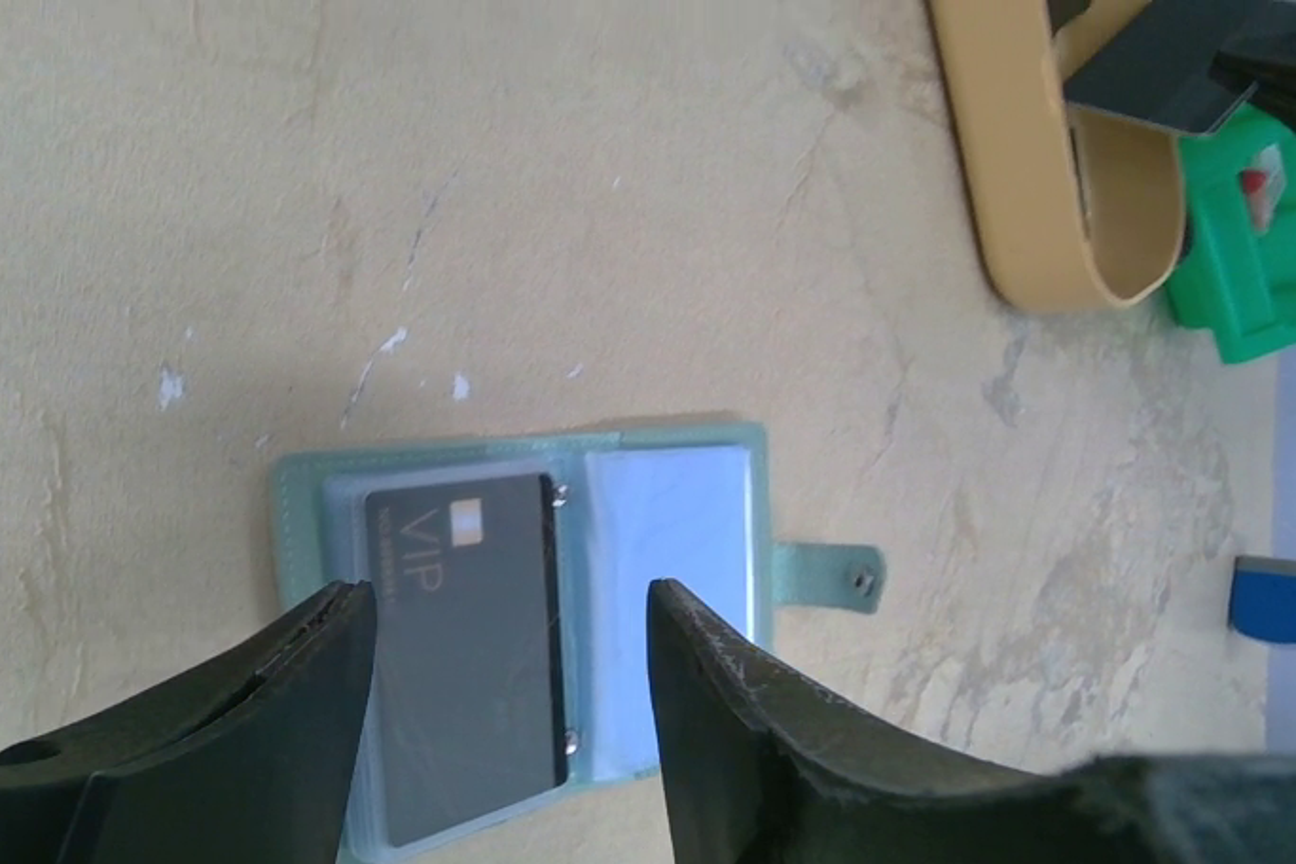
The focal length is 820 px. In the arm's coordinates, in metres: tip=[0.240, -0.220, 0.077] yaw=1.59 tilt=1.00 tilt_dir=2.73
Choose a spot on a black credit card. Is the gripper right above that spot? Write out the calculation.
Black credit card: at (457, 535)
Spot straight below the gripper: (397, 576)
Gap right in the picture ≈ 0.016 m
Gap up in the picture ≈ 0.009 m
Picture right, in the arm's axes = (cos(yaw), sin(yaw)) = (cos(1.59), sin(1.59)) = (-0.019, 1.000)
Picture up, in the arm's axes = (-sin(yaw), cos(yaw)) = (-1.000, -0.019)
Move = gap right · picture right + gap up · picture up = 0.016 · (-0.019, 1.000) + 0.009 · (-1.000, -0.019) = (-0.009, 0.016) m
New position = tip + move = (0.240, -0.220) + (-0.009, 0.016) = (0.231, -0.204) m
Distance to move = √((-0.009)² + 0.016²) = 0.018 m
Lined up (within 0.02 m)? 0.018 < 0.02, so yes
